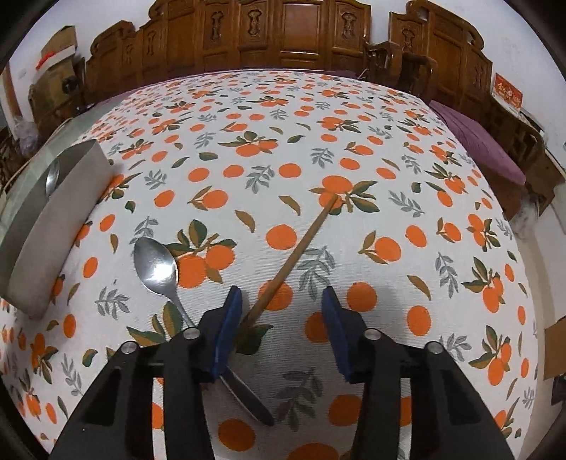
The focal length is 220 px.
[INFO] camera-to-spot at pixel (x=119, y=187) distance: 19 cm.
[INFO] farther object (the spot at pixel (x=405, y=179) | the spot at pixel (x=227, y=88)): The spot at pixel (x=227, y=88).
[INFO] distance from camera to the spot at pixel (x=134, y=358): 6 cm.
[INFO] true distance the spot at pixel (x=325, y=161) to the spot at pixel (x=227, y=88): 31 cm.
